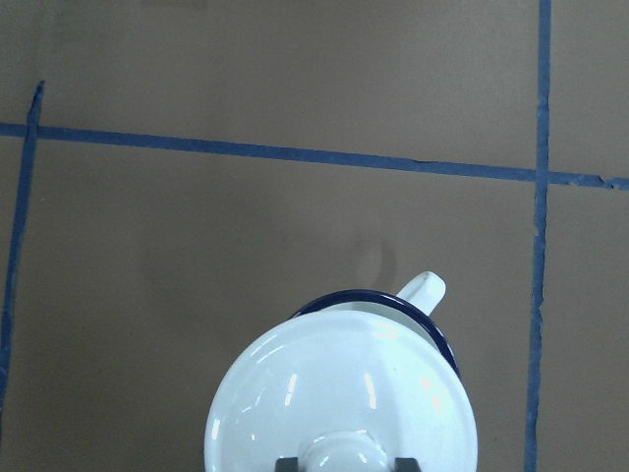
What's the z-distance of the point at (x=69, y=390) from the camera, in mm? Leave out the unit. 341
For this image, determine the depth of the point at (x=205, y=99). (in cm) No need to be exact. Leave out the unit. 36
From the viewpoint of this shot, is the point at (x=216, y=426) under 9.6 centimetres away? No
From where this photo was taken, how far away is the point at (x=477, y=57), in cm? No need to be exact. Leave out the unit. 37
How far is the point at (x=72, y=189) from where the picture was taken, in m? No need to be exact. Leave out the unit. 0.35
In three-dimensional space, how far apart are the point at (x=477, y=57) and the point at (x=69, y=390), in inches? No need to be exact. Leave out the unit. 16
